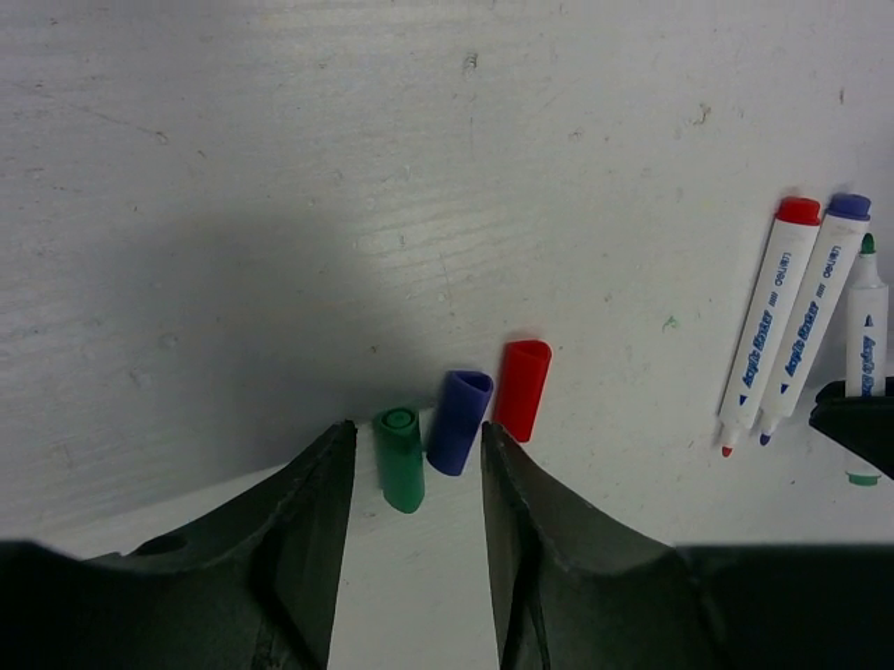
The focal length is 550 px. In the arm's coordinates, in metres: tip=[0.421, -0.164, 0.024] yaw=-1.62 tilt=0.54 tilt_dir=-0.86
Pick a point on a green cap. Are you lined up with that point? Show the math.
Green cap: at (400, 458)
Spot straight below the gripper: (420, 421)
Gap right in the image ≈ -0.007 m
Gap up in the image ≈ -0.009 m
Image right, in the arm's axes = (cos(yaw), sin(yaw)) = (cos(-1.62), sin(-1.62)) = (-0.049, -0.999)
Image up, in the arm's axes = (-sin(yaw), cos(yaw)) = (0.999, -0.049)
Move = gap right × image right + gap up × image up = -0.007 × (-0.049, -0.999) + (-0.009) × (0.999, -0.049) = (-0.009, 0.007) m
Target = tip + move = (0.421, -0.164) + (-0.009, 0.007) = (0.412, -0.157) m
Length of the move = √((-0.009)² + 0.007²) = 0.011 m
Lined up (within 0.02 m)? 0.011 < 0.02, so yes
